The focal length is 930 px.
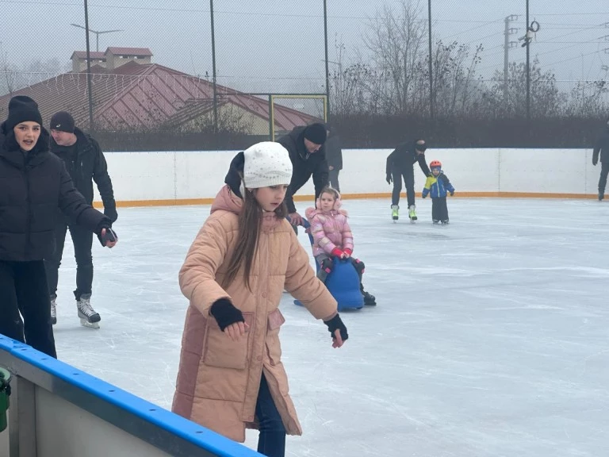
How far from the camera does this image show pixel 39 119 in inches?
154

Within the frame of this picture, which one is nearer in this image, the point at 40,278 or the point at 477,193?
the point at 40,278

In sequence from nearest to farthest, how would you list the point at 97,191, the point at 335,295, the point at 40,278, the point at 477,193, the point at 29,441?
1. the point at 29,441
2. the point at 40,278
3. the point at 335,295
4. the point at 97,191
5. the point at 477,193

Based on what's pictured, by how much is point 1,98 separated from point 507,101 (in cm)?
1082

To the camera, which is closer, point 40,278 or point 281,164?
point 281,164

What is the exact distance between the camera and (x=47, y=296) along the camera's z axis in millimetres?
3953

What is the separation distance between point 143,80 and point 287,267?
15034 mm

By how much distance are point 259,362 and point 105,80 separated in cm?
1506

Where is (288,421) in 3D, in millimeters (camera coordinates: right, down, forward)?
(-46, 552, 2666)

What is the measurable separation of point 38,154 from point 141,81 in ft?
45.0

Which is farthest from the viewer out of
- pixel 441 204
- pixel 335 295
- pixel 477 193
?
pixel 477 193

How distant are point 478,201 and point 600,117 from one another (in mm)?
4289

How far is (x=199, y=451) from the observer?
1.71 metres

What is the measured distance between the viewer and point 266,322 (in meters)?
2.66

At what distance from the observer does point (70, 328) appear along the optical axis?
5.78 m

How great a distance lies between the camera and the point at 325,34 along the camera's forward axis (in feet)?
61.6

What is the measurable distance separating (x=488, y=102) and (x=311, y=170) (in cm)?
1530

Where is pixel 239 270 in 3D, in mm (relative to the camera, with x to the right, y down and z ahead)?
(-184, 119, 2658)

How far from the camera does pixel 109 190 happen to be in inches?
222

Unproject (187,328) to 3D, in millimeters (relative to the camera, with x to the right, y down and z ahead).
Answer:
(-336, 286, 2678)

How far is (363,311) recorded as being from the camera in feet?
20.9

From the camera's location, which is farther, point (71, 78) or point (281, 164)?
point (71, 78)

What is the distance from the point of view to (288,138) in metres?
6.23
